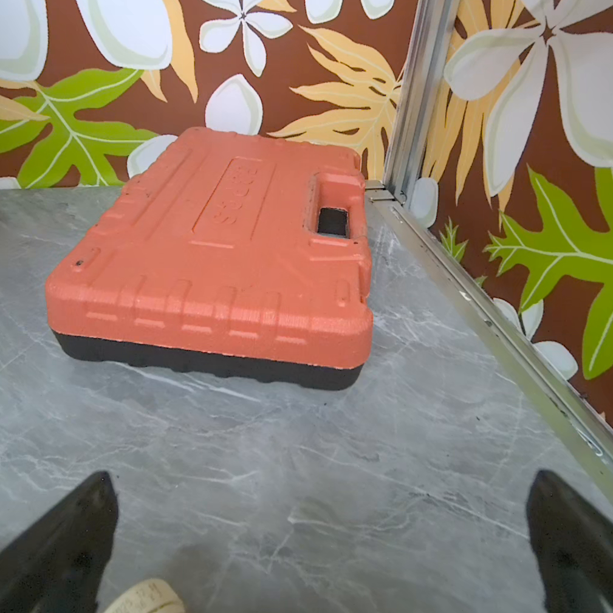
> gap between jaw tips and the orange tool case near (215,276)? Give it in inches. No need to be exact. Tell me briefly.
approx 7 inches
